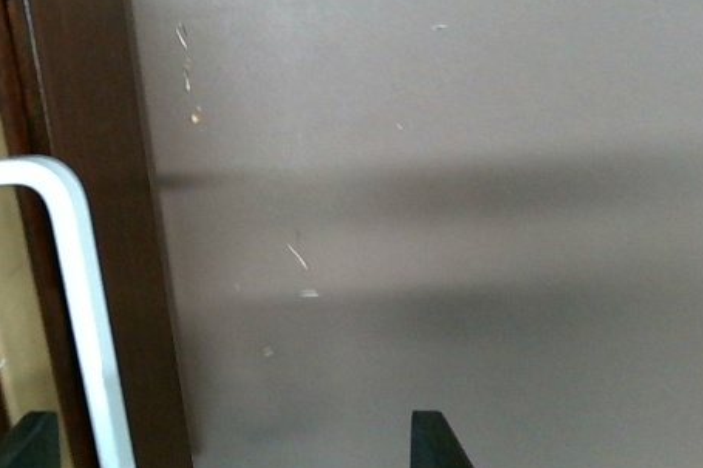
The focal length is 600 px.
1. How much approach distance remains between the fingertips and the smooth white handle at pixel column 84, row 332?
1.8 inches.
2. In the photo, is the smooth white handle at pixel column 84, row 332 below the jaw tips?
No.
